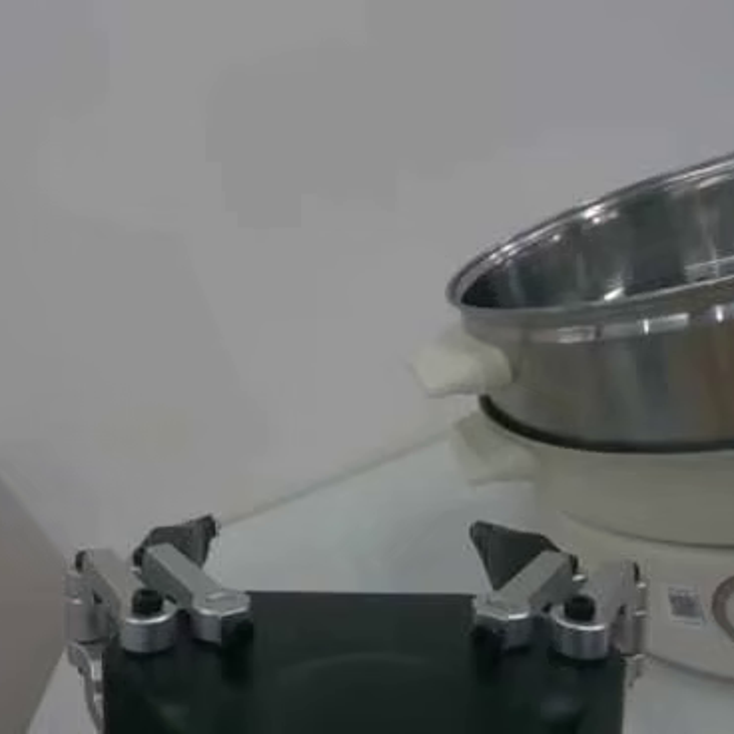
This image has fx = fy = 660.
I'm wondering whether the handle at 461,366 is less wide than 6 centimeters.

Yes.

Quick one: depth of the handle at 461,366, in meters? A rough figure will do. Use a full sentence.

The handle at 461,366 lies at roughly 0.37 meters from the camera.

